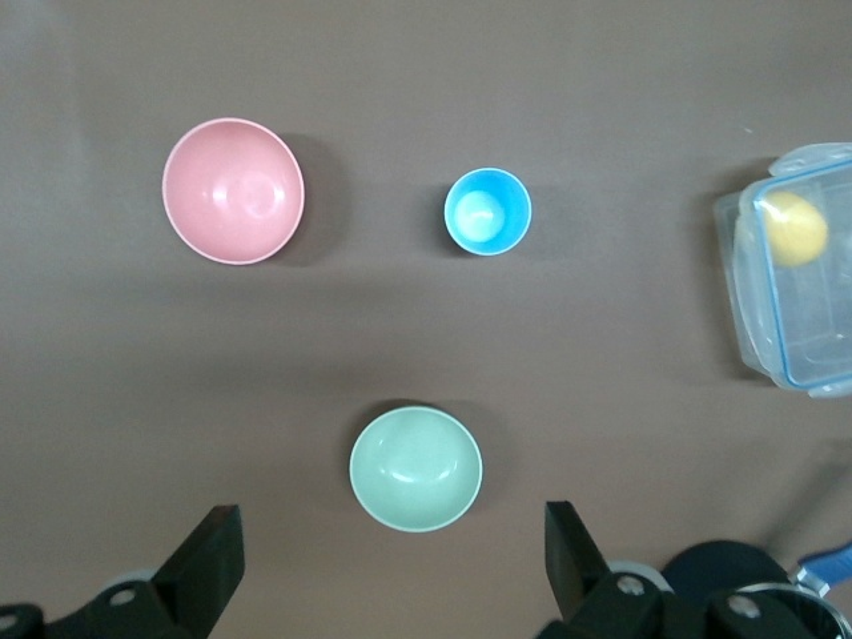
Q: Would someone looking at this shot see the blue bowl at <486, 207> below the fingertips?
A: No.
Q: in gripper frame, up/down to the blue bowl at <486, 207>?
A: 0.133 metres up.
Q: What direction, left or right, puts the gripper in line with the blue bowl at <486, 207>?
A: Right, that's it.
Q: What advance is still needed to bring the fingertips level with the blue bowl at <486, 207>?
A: 0.376 metres in the pointing direction.
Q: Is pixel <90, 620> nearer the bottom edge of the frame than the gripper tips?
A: Yes.
